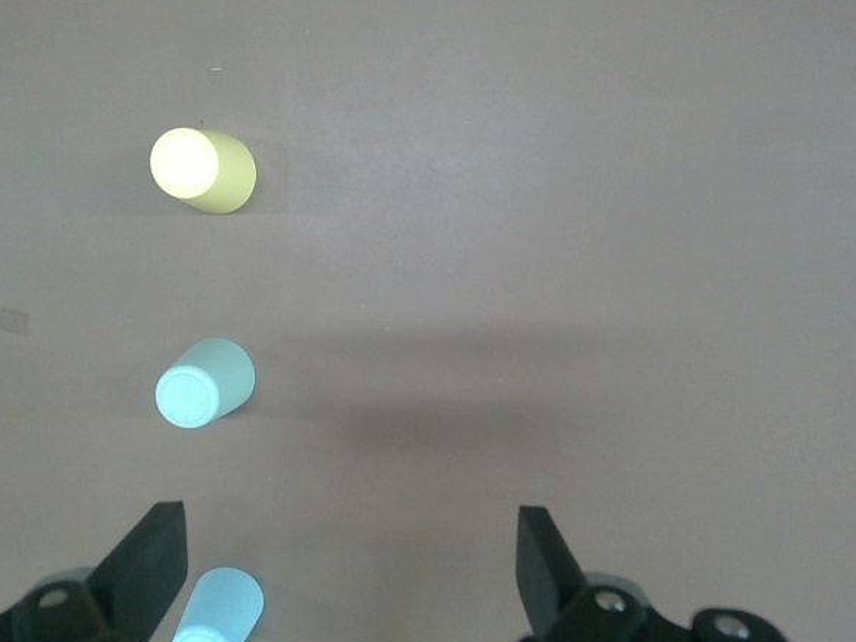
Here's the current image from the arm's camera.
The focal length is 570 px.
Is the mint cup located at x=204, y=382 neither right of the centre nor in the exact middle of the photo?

yes

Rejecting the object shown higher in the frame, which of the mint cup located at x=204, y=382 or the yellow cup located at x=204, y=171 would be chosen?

the mint cup

